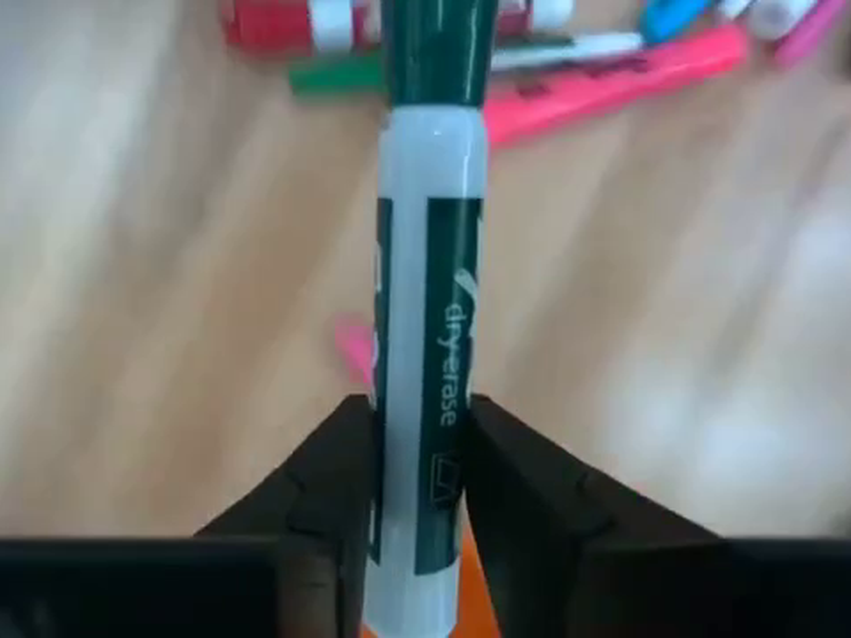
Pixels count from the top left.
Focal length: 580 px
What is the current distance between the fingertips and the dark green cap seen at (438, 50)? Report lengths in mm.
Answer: Around 65 millimeters
